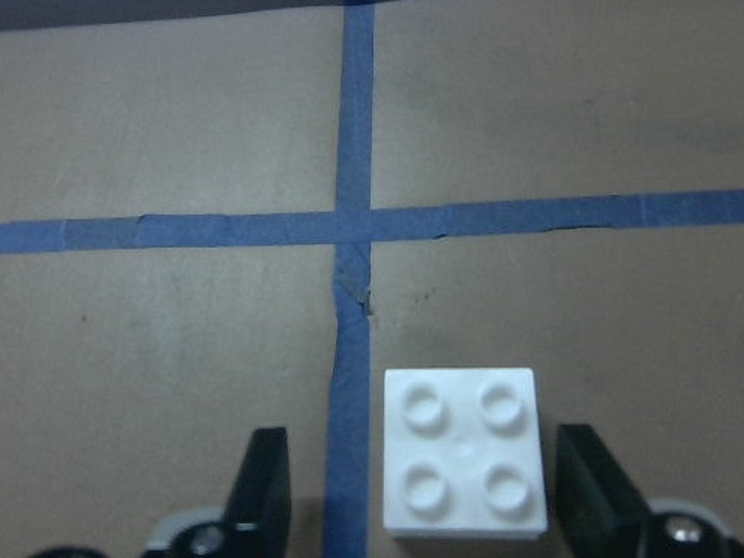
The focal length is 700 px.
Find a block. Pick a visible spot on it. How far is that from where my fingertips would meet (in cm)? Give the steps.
Where the fingertips would meet: pixel (420, 462), depth ≈ 16.0 cm
Block: pixel (461, 428), depth ≈ 14.4 cm
Forward = object depth - fingertip depth = 14.4 - 16.0 = -1.6 cm
Right of the fingertips ≈ 0.7 cm
Down from the fingertips ≈ -1.3 cm
Straight-line distance = √(forward² + right² + down²) = √((-1.6)² + 0.7² + (-1.3)²) = 2.2 cm
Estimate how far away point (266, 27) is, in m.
0.23
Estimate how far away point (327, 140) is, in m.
0.21
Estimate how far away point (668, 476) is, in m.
0.15
